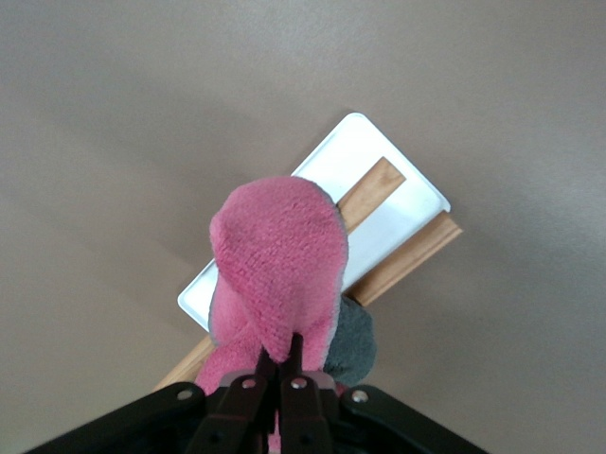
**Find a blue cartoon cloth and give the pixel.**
There isn't a blue cartoon cloth in this view.

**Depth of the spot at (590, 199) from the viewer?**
26.2 cm

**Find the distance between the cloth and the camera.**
14.3 cm

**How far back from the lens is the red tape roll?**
I can't spot any red tape roll.

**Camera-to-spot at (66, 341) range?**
40.2 cm

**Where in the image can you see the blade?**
I don't see any blade in this image.

